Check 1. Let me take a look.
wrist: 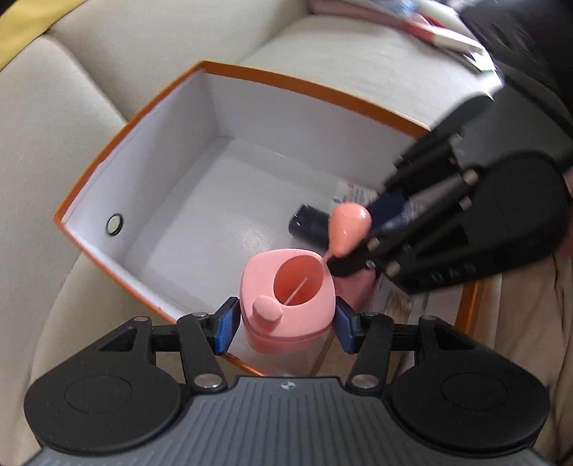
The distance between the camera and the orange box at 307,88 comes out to 8.2 in.
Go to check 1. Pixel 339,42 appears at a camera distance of 17.9 in.
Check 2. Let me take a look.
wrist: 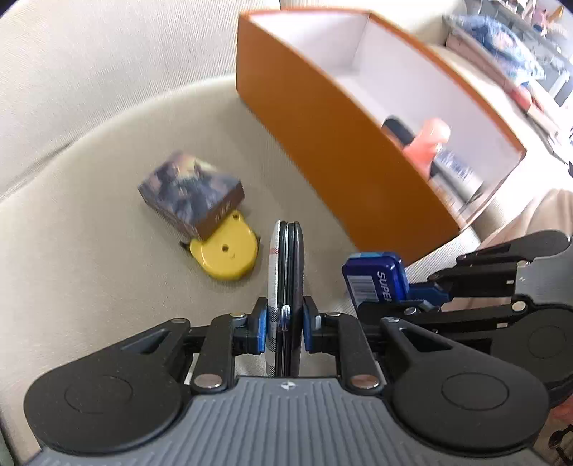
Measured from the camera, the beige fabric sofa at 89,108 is 11.4 in away.
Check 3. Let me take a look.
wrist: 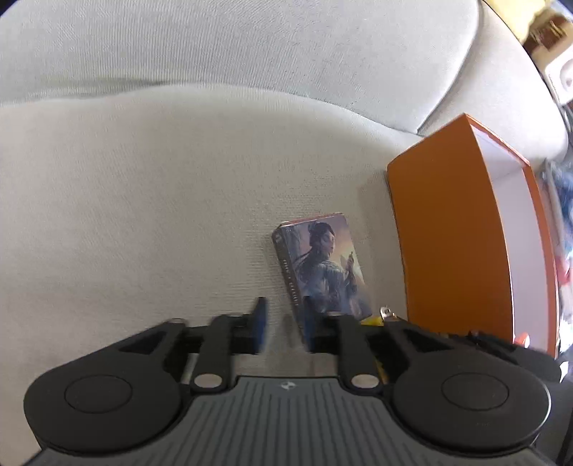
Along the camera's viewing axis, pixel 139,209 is 6.7 in out.
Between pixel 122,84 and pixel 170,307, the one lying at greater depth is pixel 122,84.
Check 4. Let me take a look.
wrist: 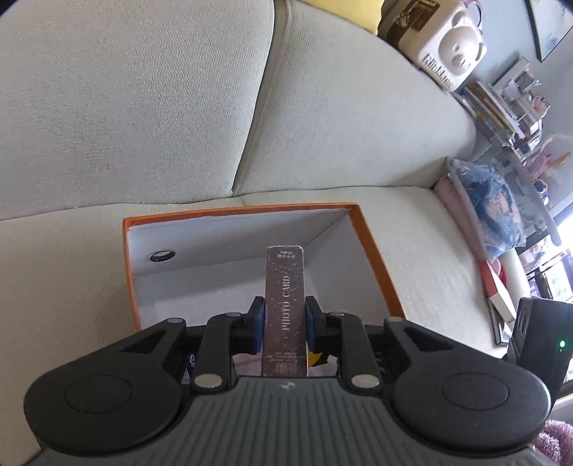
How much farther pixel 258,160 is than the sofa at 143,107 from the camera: 5.8 in.
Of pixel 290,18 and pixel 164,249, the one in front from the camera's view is pixel 164,249.
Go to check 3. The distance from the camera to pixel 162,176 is 7.3 in.
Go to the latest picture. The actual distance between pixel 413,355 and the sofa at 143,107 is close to 12.0 in.
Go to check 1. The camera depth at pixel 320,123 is 9.4 in.
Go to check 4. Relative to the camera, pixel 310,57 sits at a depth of 12.0 in.
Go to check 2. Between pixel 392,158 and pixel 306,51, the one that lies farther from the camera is pixel 306,51.
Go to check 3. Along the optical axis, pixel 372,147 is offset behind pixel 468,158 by 4.5 in.
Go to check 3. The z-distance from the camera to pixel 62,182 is 5.8 in.
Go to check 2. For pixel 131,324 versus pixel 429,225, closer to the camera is pixel 429,225.
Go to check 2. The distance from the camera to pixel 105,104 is 12.0 in.
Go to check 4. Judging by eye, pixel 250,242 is 10.3 in from the camera.
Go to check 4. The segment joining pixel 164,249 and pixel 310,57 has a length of 12.0 in.
